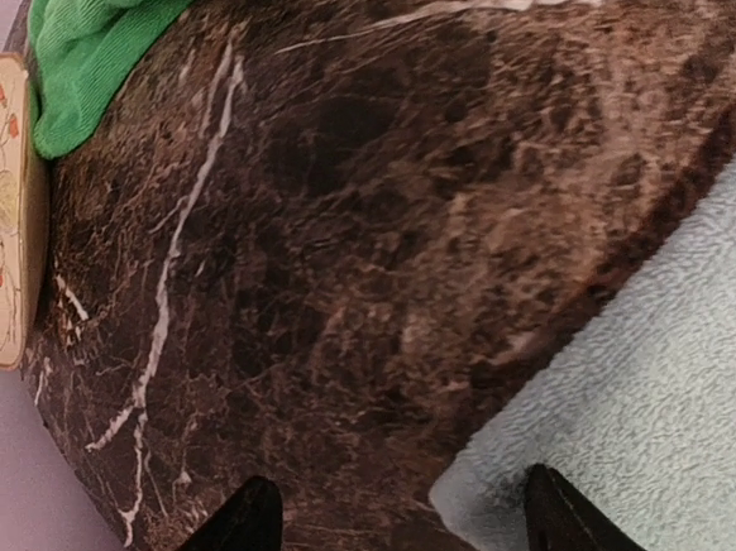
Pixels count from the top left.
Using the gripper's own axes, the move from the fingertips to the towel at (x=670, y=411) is 6.1 centimetres right, 2.3 centimetres up and 0.1 centimetres back.
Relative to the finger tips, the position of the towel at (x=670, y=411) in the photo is higher.
